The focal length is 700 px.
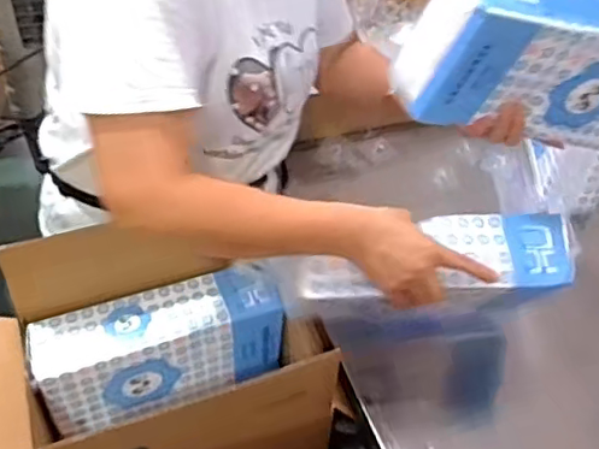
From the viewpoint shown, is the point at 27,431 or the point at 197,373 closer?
the point at 27,431

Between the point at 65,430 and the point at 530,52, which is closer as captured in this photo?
the point at 530,52

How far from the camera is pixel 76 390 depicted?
926mm

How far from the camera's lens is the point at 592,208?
45.17 inches

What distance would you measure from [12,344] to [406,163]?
0.726m

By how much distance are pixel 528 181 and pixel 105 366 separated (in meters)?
0.834

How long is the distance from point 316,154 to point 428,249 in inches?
20.32

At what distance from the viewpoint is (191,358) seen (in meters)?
0.982

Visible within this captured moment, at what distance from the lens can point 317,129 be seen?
1307 millimetres

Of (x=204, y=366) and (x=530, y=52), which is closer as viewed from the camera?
(x=530, y=52)

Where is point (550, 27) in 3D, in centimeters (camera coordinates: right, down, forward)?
(25.8, -20.3, 71.2)

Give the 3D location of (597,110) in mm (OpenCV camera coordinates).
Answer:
(367, -141, 855)

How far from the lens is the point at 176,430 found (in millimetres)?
745

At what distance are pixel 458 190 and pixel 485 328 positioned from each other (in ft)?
1.030

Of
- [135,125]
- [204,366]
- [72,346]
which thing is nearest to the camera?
[135,125]

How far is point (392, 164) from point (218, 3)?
622 mm

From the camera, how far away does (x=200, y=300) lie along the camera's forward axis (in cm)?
97.2

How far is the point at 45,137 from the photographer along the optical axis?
93.6 centimetres

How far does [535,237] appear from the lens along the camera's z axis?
0.838 m

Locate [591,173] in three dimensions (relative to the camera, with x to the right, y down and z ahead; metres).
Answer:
(0.469, -0.081, 1.118)

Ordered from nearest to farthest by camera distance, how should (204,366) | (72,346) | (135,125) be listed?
(135,125) < (72,346) < (204,366)

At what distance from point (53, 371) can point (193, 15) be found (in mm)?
485

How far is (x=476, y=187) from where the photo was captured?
1.277m
